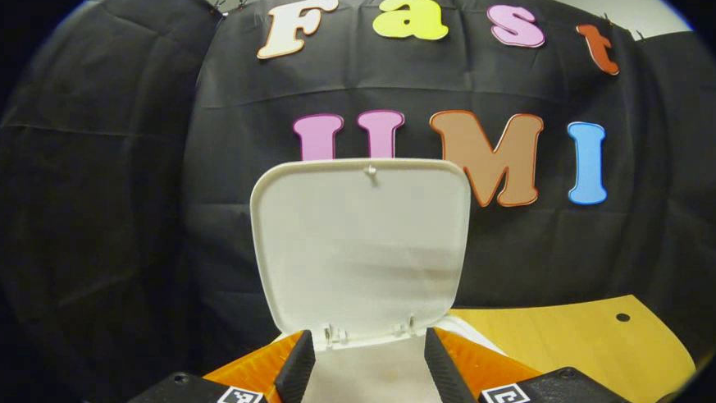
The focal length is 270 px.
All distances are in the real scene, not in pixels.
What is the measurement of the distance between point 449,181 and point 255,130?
67.9 centimetres

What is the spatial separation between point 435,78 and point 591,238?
711mm

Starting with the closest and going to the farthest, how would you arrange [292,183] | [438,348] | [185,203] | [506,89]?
[438,348], [292,183], [506,89], [185,203]

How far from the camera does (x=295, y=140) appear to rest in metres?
0.700

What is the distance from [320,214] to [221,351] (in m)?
0.979

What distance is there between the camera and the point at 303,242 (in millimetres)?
200

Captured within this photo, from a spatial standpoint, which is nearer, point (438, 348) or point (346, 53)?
point (438, 348)

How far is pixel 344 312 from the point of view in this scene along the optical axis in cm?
22.7

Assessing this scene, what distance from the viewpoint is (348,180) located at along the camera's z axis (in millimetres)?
194

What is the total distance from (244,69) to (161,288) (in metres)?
0.822

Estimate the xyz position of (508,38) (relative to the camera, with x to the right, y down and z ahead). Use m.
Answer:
(0.431, -0.557, 0.520)

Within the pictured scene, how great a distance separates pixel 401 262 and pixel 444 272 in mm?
49

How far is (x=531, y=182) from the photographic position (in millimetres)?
587

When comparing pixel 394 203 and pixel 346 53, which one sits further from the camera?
pixel 346 53

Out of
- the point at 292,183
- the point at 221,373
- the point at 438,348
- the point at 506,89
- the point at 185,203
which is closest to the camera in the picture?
the point at 221,373

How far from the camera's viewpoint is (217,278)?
2.524ft

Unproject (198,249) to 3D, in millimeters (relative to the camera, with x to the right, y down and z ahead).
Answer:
(-541, 180, 745)

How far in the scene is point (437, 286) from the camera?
238mm

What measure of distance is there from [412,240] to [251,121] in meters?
0.700

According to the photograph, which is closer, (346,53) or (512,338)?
(512,338)

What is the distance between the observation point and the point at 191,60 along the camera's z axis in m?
0.629

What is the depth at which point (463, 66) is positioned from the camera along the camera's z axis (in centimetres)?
57.3

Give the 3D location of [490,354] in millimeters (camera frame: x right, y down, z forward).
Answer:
(63, 84, 92)
